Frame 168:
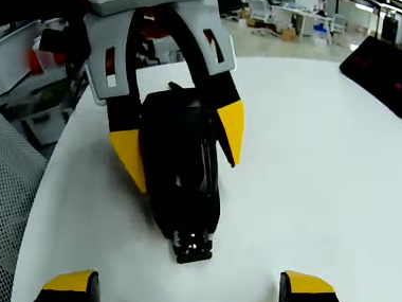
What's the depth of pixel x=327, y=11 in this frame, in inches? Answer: 157
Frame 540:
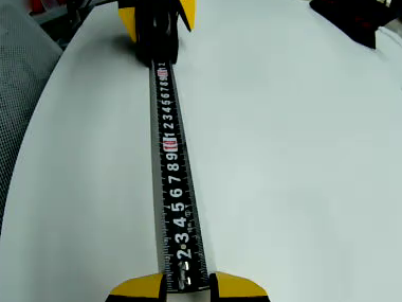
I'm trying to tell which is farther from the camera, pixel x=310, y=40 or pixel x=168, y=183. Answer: pixel x=310, y=40
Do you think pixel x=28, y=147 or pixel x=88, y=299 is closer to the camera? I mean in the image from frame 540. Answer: pixel x=88, y=299
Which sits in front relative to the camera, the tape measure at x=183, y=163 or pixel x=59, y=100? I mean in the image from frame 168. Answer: tape measure at x=183, y=163
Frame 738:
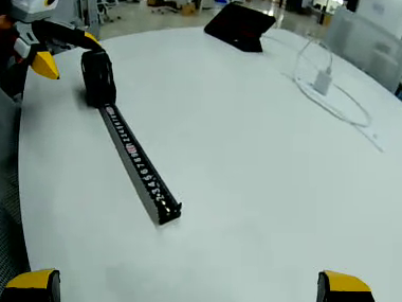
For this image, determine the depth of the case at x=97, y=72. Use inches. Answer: 13
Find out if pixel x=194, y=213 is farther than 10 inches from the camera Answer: Nope
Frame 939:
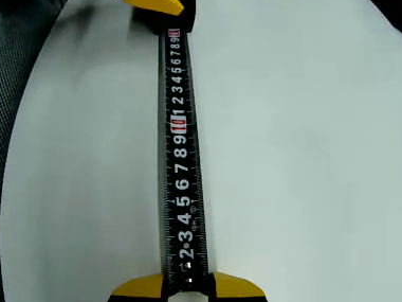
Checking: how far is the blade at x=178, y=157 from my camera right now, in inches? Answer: 5
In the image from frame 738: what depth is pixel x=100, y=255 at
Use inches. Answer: 7
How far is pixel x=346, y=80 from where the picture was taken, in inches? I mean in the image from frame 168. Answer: 15
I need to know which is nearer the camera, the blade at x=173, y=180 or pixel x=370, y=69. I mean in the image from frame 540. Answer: blade at x=173, y=180
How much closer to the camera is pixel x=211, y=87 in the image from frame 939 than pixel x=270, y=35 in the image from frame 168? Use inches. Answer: 134
